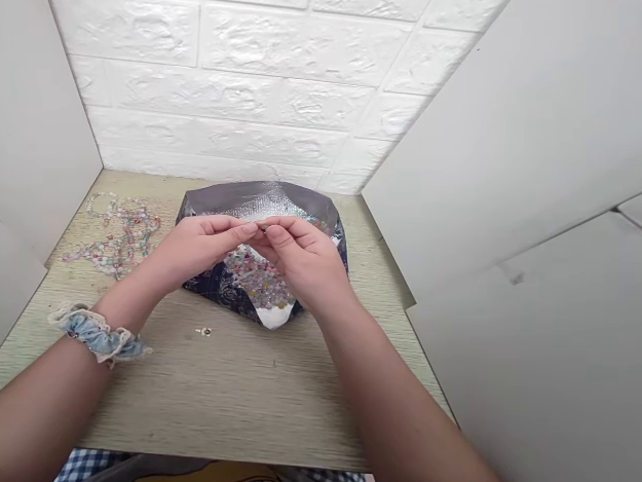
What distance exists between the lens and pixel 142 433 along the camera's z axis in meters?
0.25

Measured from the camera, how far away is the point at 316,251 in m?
0.29

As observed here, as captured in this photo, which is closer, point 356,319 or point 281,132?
point 356,319

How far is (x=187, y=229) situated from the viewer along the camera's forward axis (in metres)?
0.25

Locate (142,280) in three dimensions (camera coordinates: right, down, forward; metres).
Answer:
(-0.131, 0.041, 0.225)

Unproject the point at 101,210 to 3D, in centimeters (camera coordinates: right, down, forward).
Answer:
(-27.8, -4.9, 36.1)

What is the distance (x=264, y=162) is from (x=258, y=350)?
30.8 centimetres

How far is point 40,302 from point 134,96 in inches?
12.44

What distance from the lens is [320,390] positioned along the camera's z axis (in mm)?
326

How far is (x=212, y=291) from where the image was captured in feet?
1.09

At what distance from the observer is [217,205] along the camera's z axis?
0.41 meters

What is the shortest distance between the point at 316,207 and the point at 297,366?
259 millimetres

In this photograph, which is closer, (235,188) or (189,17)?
(189,17)

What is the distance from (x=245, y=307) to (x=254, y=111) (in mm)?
292

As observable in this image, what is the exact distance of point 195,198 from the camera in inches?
15.55

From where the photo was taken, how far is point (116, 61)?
0.896 feet

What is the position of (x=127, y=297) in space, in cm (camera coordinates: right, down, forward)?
(-14.0, 5.7, 22.0)

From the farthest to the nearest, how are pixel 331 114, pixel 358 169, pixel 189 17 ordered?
pixel 358 169 > pixel 331 114 > pixel 189 17

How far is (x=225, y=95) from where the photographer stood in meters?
0.34

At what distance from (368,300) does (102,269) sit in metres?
0.30

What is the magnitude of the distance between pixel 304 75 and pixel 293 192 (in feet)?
0.60

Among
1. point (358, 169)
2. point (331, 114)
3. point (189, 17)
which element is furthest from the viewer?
point (358, 169)
